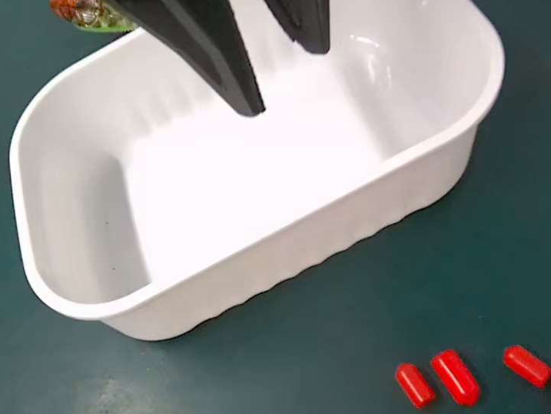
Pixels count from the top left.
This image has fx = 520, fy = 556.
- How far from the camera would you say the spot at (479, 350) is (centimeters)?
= 25.0
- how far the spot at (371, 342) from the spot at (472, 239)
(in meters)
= 0.076
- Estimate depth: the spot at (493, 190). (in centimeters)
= 29.6
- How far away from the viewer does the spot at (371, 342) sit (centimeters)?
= 26.2
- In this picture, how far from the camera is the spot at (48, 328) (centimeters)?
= 31.1
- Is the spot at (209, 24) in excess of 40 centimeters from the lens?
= no
